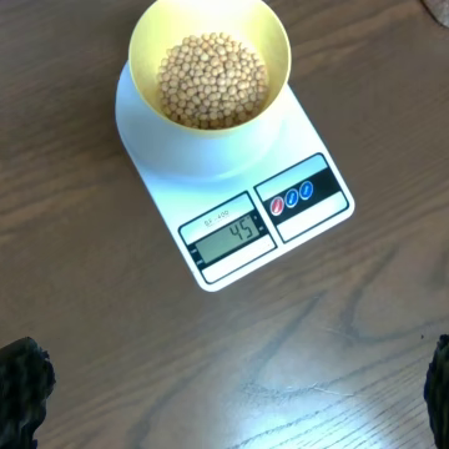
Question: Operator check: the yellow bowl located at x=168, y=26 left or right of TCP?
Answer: left

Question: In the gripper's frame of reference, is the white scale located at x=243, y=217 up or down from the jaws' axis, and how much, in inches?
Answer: down 2.9 in

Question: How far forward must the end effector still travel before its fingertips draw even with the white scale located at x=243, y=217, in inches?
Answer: around 9.4 in

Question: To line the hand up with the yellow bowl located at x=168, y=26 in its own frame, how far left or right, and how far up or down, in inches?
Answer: left 2.3 in, then up 2.9 in

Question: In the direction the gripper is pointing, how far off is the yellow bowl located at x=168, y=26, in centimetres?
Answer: around 28.9 cm

